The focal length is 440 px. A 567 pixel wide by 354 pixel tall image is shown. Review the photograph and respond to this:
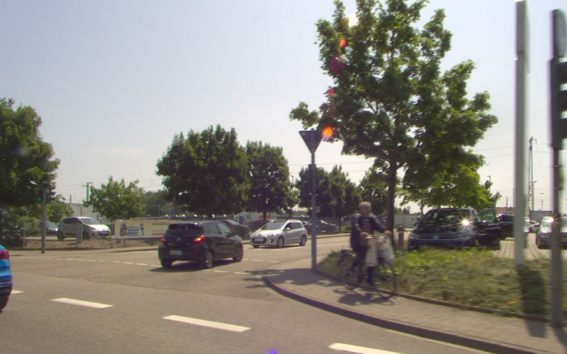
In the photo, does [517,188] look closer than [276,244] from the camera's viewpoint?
Yes

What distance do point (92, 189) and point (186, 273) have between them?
4056 centimetres

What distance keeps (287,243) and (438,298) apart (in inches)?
705

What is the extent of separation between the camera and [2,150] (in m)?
23.4

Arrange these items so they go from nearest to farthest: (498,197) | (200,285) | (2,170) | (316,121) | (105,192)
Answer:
(200,285), (316,121), (2,170), (105,192), (498,197)

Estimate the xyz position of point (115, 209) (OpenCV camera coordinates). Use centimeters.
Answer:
(-1814, 344, 4819)

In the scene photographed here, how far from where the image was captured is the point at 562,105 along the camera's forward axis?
5583 millimetres

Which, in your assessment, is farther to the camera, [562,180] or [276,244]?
[276,244]

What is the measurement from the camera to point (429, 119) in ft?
44.9

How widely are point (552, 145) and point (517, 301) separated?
2.22m

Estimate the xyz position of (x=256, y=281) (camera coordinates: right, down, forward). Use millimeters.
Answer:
(-650, 2462, 10634)

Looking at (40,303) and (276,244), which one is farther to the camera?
(276,244)

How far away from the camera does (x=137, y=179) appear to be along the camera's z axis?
163 feet

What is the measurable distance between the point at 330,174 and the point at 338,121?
3738 cm

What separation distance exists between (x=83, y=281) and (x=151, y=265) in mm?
3750

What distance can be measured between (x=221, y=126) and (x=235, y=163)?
11.7 feet

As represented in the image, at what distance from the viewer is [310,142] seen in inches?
539

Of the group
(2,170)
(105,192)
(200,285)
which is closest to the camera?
(200,285)

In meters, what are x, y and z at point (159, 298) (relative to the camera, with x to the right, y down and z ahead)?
(-2.36, 2.23, 8.33)

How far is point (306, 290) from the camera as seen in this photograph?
8.58 m

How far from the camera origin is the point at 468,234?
11328 millimetres

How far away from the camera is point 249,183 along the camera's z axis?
125 feet

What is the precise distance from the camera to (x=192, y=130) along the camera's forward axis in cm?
3356
